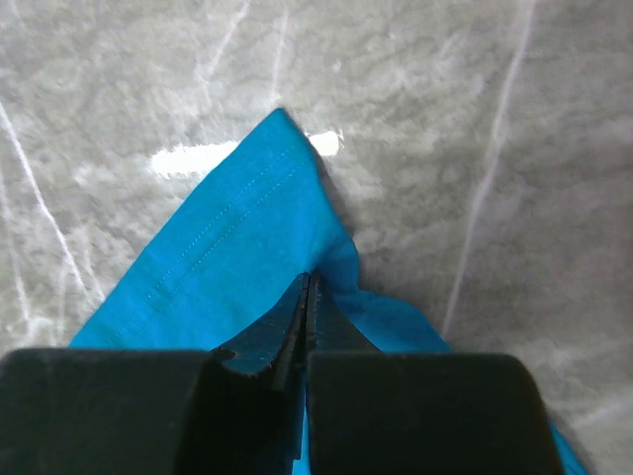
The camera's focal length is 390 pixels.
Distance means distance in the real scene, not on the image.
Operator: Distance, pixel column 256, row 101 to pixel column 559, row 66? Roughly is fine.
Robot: 10 centimeters
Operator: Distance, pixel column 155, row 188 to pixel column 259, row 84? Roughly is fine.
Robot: 6 centimeters
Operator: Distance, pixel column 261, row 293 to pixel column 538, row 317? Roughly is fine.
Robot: 10 centimeters
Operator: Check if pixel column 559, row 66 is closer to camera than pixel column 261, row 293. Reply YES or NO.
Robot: YES
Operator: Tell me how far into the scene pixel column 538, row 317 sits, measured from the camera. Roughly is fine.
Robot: 14 centimeters
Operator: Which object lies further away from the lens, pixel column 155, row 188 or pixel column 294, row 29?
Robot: pixel column 155, row 188
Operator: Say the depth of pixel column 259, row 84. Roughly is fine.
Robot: 14 centimeters
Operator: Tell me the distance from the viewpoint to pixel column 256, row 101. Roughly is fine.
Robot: 14 centimeters
